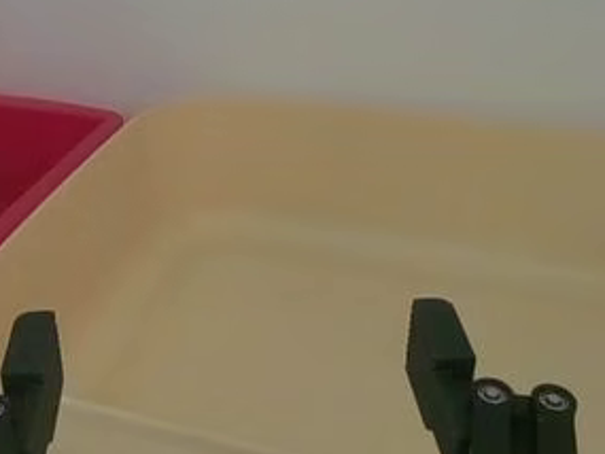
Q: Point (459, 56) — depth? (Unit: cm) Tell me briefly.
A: It's about 44.0 cm away.
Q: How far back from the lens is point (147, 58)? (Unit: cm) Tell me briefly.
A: The camera is 46.9 cm from point (147, 58).
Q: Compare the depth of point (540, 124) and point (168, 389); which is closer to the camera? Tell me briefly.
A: It looks like point (168, 389) is nearer.
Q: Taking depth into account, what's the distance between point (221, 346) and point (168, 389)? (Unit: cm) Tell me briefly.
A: roughly 3.7 cm
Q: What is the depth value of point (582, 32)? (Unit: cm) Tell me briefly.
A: 42.5 cm.
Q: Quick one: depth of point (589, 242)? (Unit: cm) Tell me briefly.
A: Roughly 45.1 cm from the viewpoint.
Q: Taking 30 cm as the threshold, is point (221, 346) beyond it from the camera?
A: Yep.
